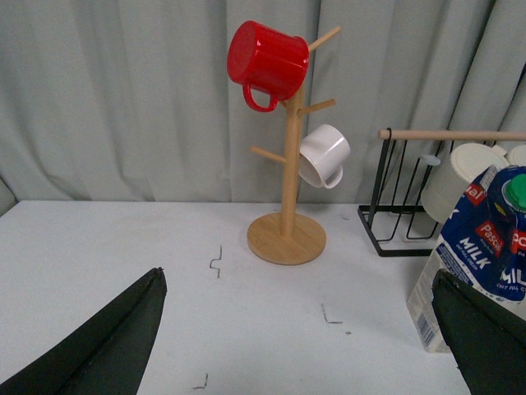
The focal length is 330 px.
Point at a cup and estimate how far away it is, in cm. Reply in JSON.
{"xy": [267, 61], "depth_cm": 34.1}
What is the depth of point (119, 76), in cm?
48.4
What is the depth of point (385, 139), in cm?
46.4
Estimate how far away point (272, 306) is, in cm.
41.3
